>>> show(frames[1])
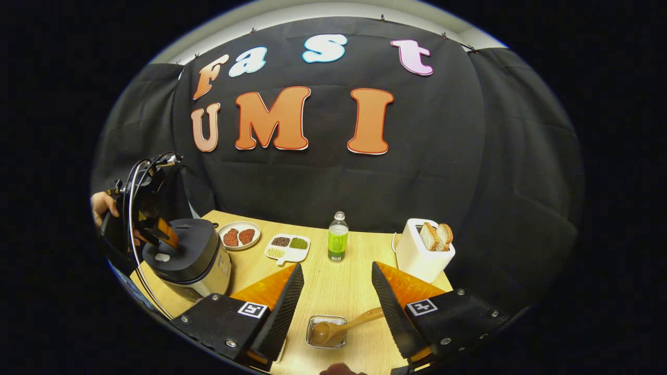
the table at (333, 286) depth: 42 centimetres.
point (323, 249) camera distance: 61 centimetres.
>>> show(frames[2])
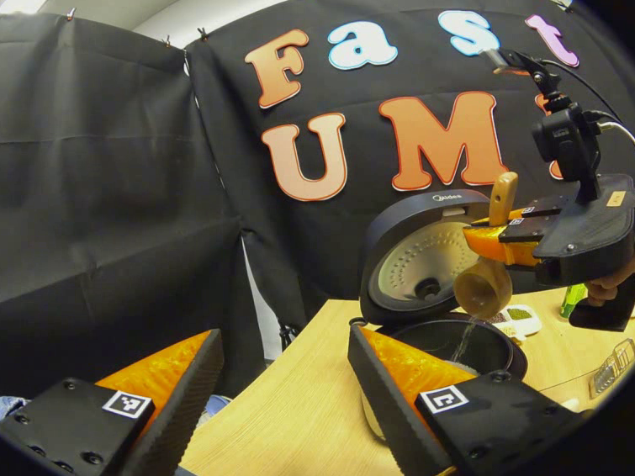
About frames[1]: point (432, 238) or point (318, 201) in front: Point (432, 238).
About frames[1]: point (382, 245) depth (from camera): 64 centimetres.
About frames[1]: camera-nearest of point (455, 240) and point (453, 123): Point (453, 123).
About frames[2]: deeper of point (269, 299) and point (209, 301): Point (269, 299).
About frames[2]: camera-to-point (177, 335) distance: 75 centimetres.
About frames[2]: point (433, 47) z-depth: 59 centimetres.
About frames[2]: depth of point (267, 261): 117 centimetres.
